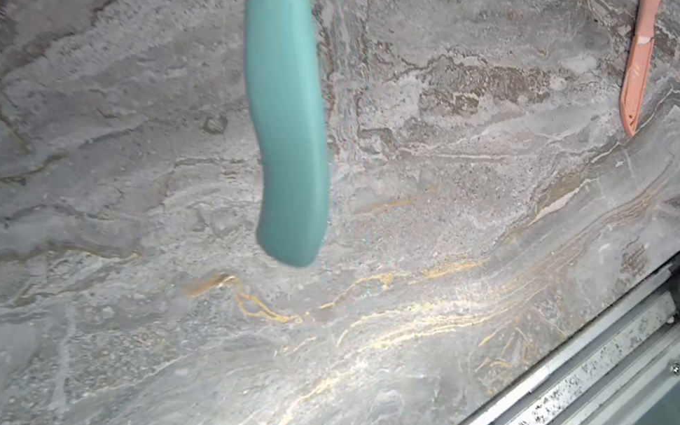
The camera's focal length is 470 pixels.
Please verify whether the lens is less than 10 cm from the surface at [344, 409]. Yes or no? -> no
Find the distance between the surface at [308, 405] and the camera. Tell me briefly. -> The depth is 30.6 cm.
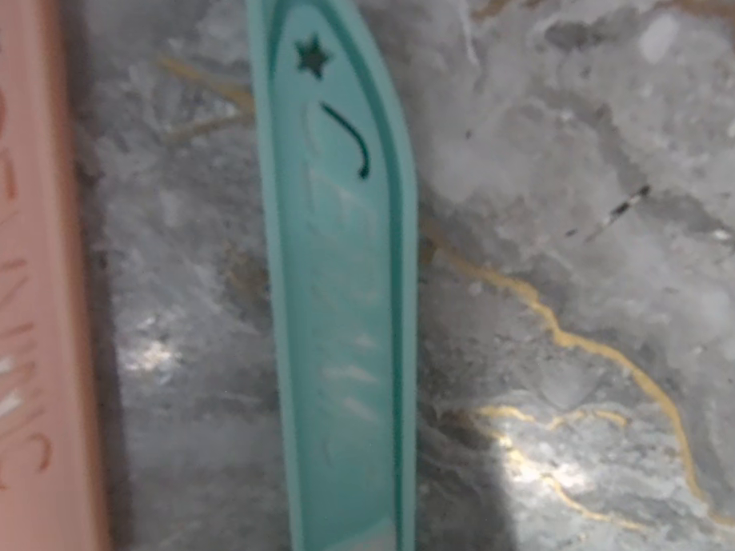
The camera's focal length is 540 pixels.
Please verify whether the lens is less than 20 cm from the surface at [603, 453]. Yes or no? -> yes
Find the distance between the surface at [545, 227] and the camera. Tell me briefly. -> The depth is 7.6 cm.
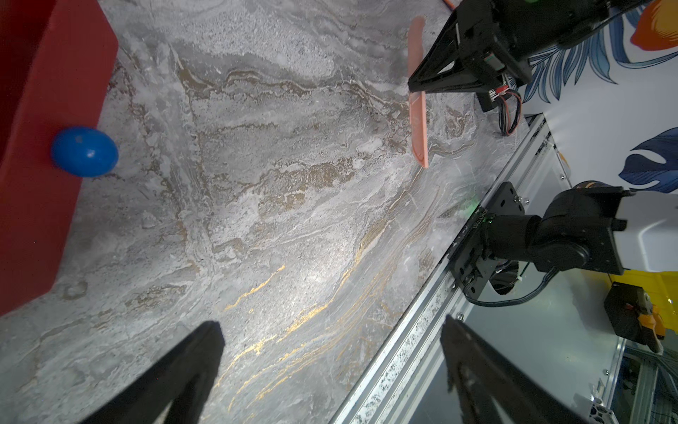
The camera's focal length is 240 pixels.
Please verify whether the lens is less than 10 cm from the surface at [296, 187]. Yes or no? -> no
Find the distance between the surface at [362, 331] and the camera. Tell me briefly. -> The depth is 27.4 cm.
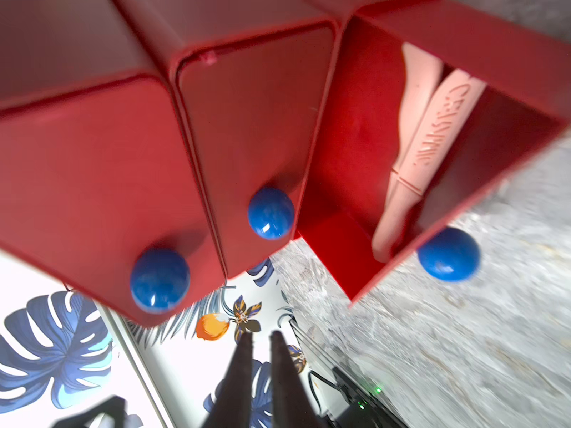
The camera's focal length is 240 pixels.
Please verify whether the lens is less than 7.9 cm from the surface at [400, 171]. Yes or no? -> no
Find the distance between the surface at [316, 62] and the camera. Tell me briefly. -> The depth is 10.4 cm.
